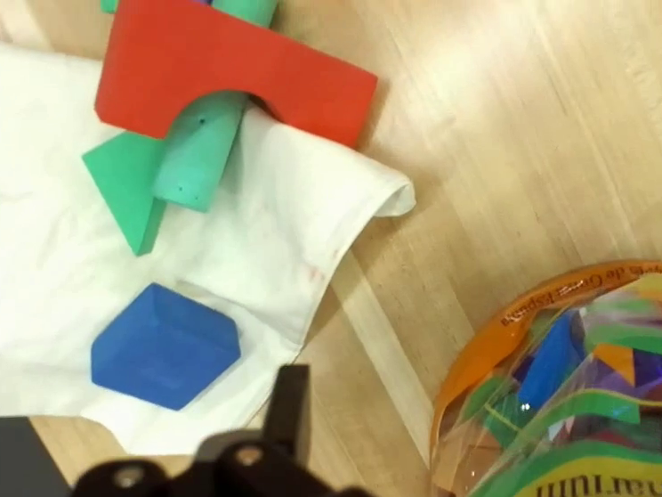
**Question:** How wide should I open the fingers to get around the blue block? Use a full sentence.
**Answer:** The blue block has a width of 3.3in.

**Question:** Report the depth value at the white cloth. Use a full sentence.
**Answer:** Measured from the camera, the white cloth is 18.3in away.

